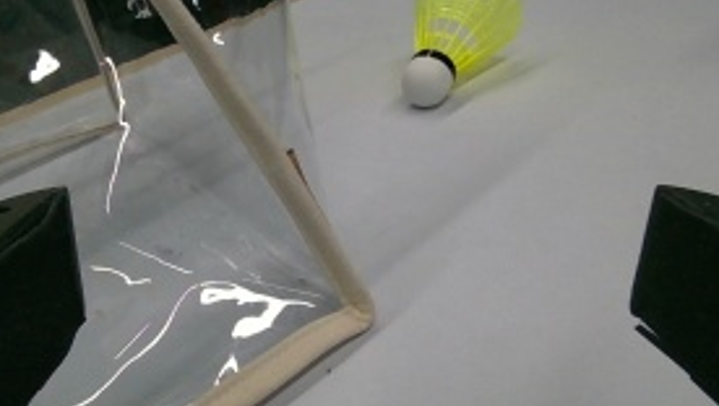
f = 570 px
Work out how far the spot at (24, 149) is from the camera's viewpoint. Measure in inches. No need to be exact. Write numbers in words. Thirteen inches
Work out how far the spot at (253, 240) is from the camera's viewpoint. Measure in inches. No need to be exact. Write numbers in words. Nine inches
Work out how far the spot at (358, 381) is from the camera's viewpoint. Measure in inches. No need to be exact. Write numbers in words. Seven inches
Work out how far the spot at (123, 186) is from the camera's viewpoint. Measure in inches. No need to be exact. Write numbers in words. Eleven inches
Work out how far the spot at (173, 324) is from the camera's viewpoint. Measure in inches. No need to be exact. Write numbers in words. Eight inches
